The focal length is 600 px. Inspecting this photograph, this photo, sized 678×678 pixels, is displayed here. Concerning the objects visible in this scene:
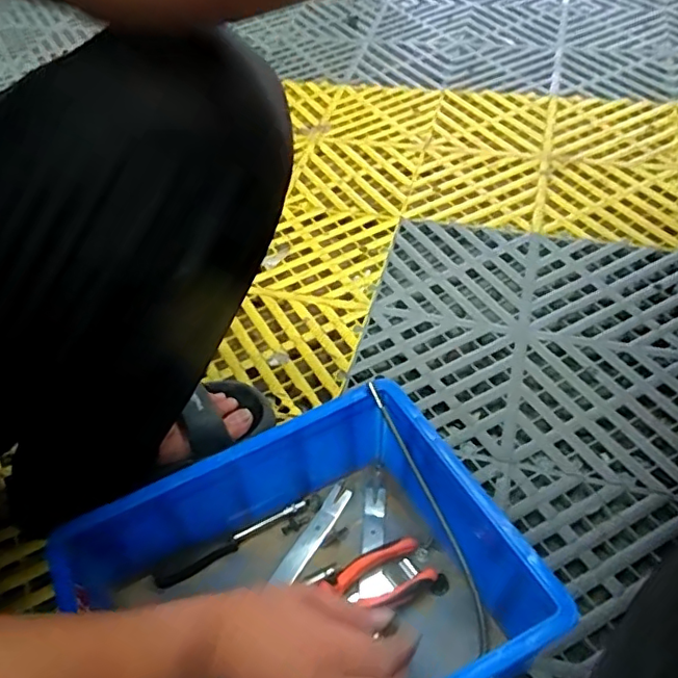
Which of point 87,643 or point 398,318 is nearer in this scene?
point 87,643

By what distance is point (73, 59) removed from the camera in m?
0.36

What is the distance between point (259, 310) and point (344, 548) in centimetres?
37.7

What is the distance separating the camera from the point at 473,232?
920 mm

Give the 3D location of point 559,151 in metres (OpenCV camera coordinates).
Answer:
(0.363, -0.306, 1.053)

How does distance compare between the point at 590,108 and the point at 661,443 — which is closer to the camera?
the point at 661,443

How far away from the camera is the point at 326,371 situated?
0.75m

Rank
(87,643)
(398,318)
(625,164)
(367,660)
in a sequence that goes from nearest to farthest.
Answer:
(87,643)
(367,660)
(398,318)
(625,164)

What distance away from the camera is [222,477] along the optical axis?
52.7 cm

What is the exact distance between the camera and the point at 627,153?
1043 millimetres

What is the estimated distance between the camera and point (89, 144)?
1.237 ft

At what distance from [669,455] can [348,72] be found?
101.2 cm

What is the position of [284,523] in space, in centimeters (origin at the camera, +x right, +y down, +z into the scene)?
(-5.6, 19.0, 59.3)

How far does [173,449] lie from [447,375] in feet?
1.12

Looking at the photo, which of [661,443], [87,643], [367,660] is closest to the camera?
[87,643]

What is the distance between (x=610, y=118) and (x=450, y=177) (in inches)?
13.02

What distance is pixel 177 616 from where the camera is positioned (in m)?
0.36

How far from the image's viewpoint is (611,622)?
54.1 centimetres

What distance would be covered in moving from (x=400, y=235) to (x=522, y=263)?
0.18 m

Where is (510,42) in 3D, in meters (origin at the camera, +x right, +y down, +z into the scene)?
(0.360, -0.625, 1.370)

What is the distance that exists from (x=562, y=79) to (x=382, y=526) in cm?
101.4

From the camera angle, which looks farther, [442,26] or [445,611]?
[442,26]

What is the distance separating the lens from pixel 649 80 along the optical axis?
121.7 centimetres
